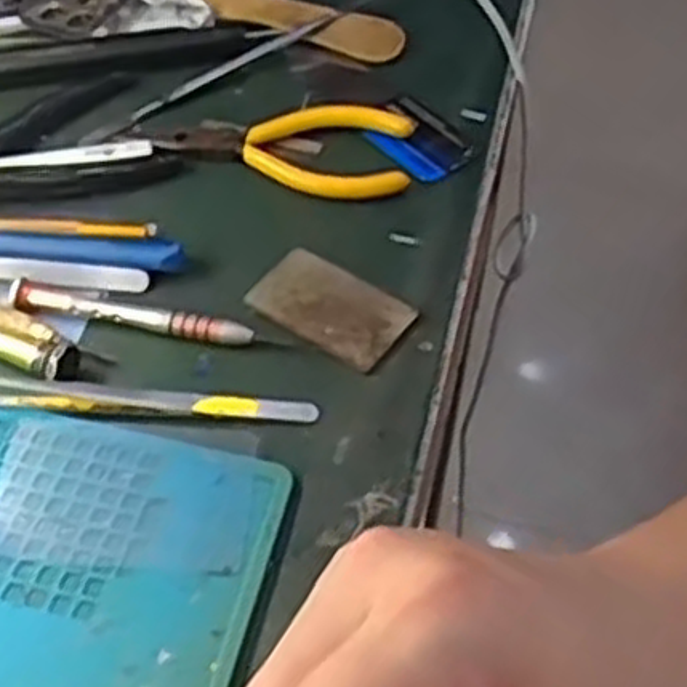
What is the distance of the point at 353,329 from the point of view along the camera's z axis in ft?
1.33

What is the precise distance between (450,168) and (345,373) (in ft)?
0.40

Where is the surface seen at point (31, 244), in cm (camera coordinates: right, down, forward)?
(-12.6, -4.0, 42.8)

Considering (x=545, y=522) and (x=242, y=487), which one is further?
(x=545, y=522)

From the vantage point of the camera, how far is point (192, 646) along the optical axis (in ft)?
1.07

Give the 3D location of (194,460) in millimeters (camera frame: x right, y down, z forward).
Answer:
(-52, 40, 369)

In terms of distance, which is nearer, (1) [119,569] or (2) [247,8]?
(1) [119,569]

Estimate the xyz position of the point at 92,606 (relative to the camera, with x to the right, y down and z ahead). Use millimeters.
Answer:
(-79, 82, 335)

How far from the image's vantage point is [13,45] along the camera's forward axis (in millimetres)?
499

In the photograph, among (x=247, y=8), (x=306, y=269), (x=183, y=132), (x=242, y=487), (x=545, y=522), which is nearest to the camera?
(x=242, y=487)

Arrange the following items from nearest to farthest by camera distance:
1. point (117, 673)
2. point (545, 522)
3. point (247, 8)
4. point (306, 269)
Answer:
point (117, 673)
point (306, 269)
point (247, 8)
point (545, 522)

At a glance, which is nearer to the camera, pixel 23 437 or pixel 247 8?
pixel 23 437

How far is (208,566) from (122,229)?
157mm

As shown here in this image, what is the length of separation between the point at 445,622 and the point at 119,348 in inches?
9.22

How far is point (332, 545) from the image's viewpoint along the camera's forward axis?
0.35 metres

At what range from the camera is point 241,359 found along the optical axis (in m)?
0.40

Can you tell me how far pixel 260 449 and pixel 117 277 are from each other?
99 mm

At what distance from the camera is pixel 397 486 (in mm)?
367

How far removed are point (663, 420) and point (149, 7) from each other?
104.5 cm

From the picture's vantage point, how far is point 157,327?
0.40m

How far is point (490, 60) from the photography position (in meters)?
0.50

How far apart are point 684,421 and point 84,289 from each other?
44.23 inches

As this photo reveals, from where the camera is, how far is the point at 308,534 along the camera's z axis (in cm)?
35.5
